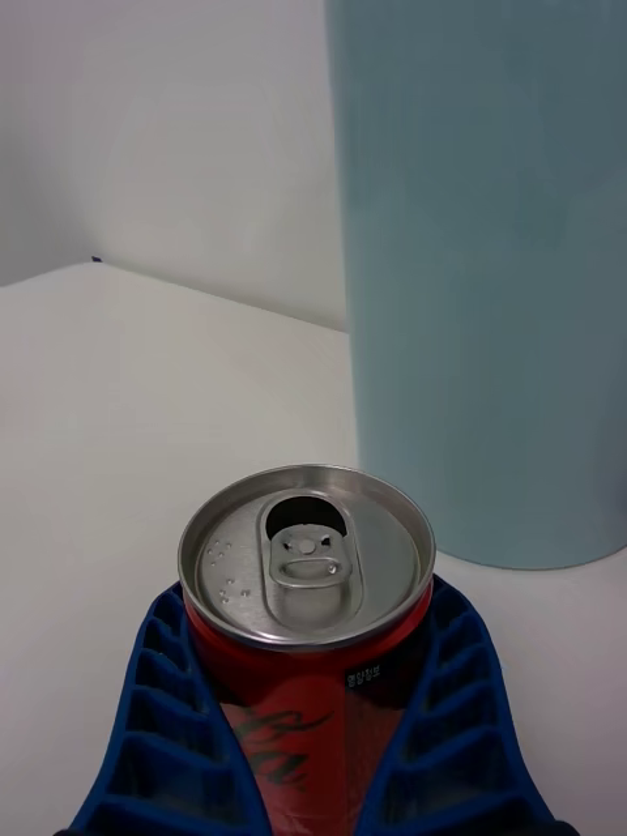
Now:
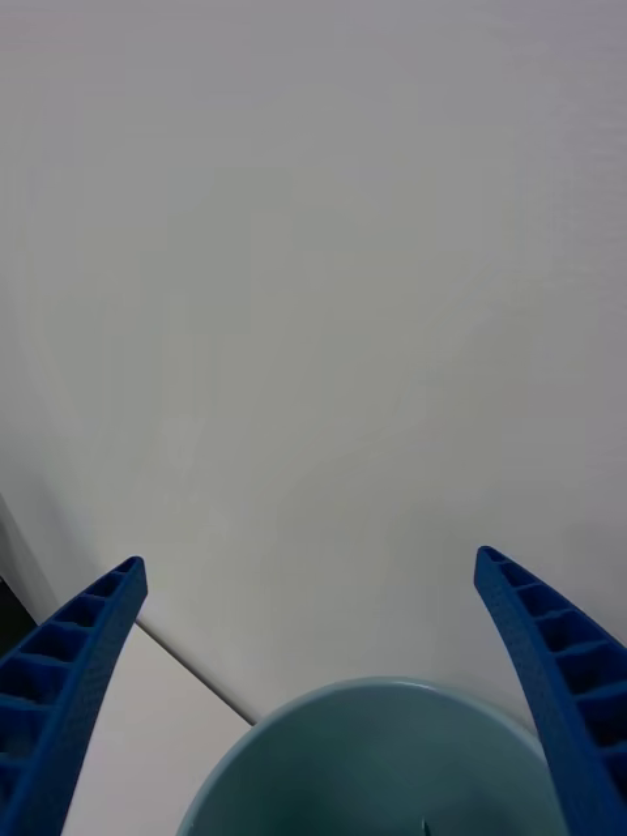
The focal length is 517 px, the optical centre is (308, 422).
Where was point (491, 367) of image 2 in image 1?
out of view
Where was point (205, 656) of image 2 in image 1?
[217, 256]
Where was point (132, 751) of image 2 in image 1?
[141, 329]
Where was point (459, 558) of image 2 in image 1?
out of view
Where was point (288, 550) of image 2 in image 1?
out of view
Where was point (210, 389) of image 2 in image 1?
out of view
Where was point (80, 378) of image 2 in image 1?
out of view
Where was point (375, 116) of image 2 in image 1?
out of view
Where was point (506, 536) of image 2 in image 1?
out of view
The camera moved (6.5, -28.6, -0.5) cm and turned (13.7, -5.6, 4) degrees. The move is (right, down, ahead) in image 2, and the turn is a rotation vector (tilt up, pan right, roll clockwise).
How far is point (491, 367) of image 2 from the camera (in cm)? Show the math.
Match in image 1: out of view, so can't triangulate
Depth by eye ~ 18.5 cm
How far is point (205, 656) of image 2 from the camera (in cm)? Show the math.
Match in image 1: (217, 256)
Lens distortion: small
With the camera's turn undone = (217, 256) rotated by (-13.7, 5.6, -4) degrees = (265, 391)
Disparity in y = 391 - 656 = -265 px
Pixels from centre = 391 - 422 = -31 px
Depth = (focal length * move down - pixels from centre * move ahead) / disparity = (517 * (-28.6) - (-31) * (-0.5)) / (-265) = (-14786.2 - 15.5) / (-265) = -14801.7 / (-265) = 55.9 cm
